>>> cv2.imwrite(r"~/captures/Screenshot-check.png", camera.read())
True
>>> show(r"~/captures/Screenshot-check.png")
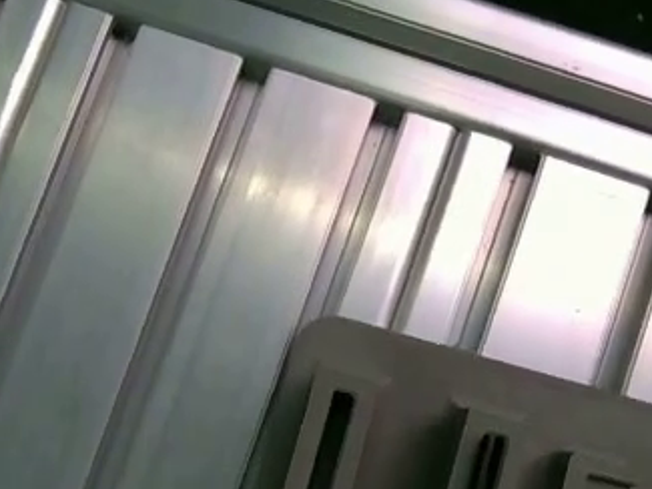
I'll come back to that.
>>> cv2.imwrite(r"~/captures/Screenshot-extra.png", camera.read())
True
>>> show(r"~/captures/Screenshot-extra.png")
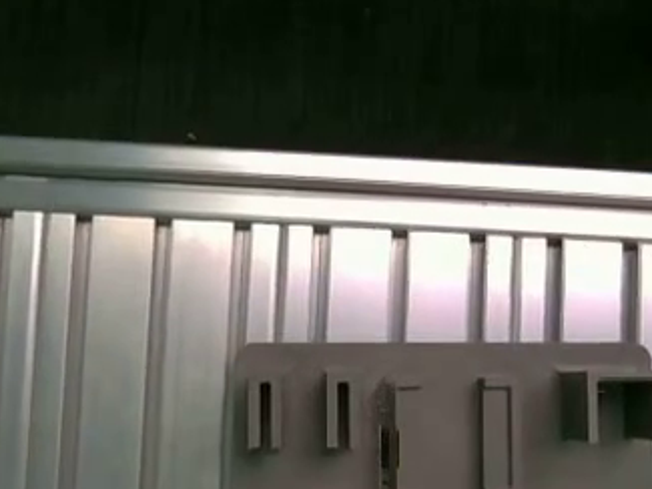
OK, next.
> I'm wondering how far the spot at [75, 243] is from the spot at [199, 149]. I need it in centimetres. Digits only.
7.8
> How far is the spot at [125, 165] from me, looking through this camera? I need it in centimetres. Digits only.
40.5
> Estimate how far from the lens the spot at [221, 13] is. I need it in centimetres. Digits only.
128.1
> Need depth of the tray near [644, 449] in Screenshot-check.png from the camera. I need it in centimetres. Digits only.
19.9
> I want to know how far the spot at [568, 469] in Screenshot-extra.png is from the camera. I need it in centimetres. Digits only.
37.9
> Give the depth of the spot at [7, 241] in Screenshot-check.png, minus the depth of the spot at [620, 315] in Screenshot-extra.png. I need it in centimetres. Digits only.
-18.7
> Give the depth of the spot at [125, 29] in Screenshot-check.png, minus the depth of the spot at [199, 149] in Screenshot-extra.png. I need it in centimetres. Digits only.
-18.3
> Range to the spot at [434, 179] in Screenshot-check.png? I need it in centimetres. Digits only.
21.9
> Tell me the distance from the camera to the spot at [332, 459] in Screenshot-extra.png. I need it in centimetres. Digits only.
37.8
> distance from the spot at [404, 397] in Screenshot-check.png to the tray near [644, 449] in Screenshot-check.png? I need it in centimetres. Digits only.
6.4
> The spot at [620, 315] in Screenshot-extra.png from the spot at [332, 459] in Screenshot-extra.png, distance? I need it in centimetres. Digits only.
16.5
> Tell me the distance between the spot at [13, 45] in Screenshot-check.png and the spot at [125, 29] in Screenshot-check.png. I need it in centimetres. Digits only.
3.1
